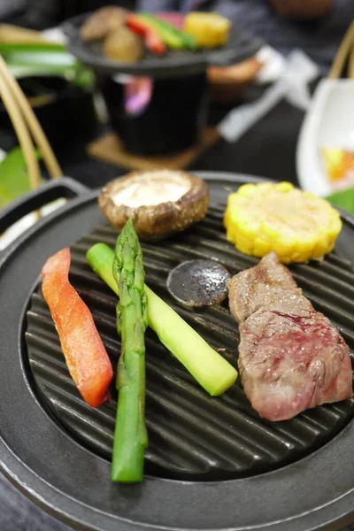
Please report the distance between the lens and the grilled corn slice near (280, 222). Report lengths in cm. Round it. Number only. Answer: 31
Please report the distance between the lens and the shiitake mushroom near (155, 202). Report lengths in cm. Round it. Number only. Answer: 32
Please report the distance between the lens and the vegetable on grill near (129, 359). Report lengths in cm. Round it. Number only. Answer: 25
